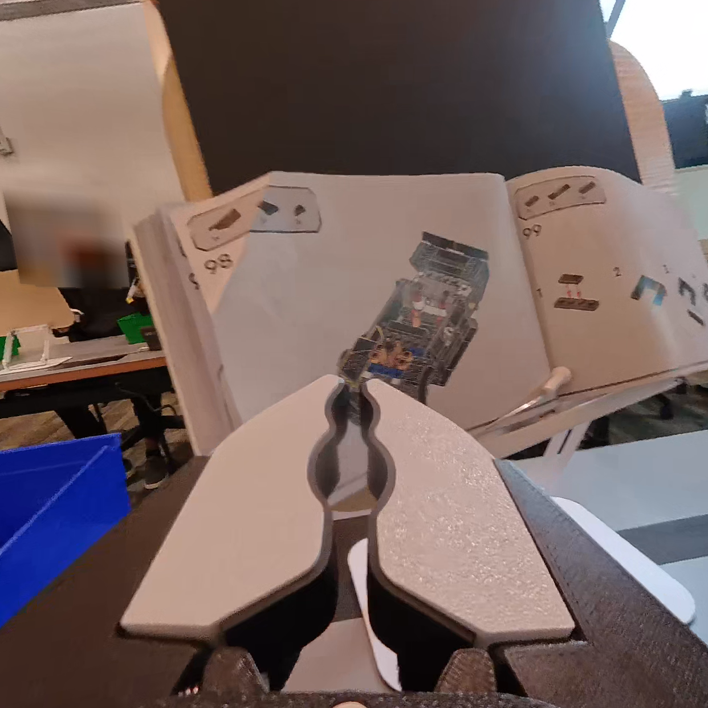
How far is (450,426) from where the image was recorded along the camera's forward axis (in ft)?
0.340

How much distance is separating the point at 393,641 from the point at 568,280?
240 mm

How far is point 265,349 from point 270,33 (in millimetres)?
163

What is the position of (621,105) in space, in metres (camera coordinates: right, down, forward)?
(0.166, -0.149, 0.309)

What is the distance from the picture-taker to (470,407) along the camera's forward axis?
0.769ft

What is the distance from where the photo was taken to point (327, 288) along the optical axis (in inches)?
8.18

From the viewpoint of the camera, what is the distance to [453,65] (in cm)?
27.5

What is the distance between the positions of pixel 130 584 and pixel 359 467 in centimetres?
13.3

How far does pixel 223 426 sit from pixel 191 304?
5.2 cm

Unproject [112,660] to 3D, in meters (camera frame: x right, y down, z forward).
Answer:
(-0.031, 0.040, 0.054)

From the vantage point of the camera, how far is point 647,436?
6.437 ft

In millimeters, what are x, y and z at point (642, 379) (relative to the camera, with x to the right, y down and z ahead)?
(156, 17, 247)

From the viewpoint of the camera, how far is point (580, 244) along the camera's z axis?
26.6 cm

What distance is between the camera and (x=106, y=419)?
10.568 ft

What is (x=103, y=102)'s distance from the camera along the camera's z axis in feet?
13.461

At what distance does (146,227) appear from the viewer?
0.199 metres

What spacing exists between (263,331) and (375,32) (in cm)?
17.9
